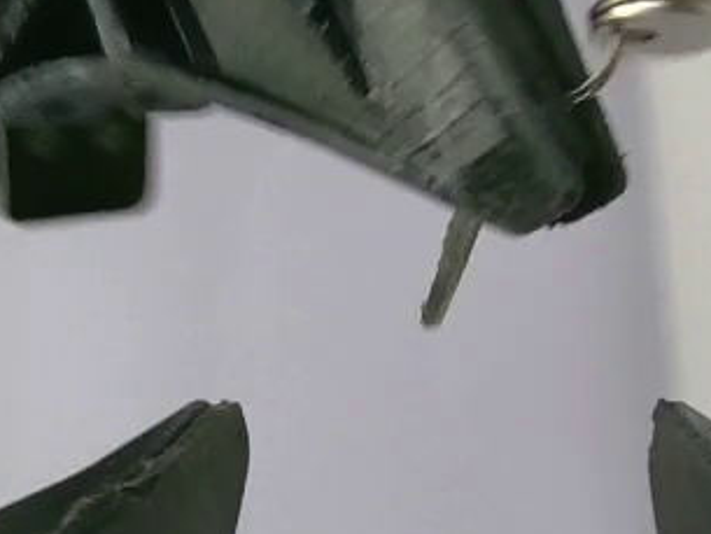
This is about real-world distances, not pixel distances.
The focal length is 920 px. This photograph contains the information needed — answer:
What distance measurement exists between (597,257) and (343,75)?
0.648 metres

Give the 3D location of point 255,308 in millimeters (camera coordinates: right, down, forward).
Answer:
(-78, 34, 738)

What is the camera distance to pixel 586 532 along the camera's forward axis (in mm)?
684

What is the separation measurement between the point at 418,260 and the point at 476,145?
2.075 ft

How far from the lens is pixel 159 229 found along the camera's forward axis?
2.483 feet

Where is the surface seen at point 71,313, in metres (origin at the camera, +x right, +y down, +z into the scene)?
(-0.221, 0.037, 0.737)

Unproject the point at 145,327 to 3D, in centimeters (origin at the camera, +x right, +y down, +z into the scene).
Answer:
(-16.3, 4.8, 73.3)

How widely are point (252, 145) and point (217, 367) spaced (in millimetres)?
188

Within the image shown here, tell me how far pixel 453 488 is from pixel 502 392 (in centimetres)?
8.5

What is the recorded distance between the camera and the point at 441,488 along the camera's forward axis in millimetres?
695

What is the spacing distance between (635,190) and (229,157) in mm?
340

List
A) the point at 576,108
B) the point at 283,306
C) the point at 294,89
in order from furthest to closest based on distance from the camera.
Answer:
the point at 283,306 > the point at 294,89 > the point at 576,108

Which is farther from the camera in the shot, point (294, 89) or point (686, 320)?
point (686, 320)

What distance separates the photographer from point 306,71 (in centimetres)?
13.9

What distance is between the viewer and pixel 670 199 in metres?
0.715

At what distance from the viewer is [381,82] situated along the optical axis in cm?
12.8

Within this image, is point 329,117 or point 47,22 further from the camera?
point 47,22

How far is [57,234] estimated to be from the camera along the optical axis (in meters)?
0.756

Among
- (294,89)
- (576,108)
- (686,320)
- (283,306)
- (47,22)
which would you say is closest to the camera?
(576,108)

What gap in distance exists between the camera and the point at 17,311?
0.738m

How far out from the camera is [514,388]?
71.8 cm

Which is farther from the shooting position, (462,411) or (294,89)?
(462,411)

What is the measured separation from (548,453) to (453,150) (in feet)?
2.031
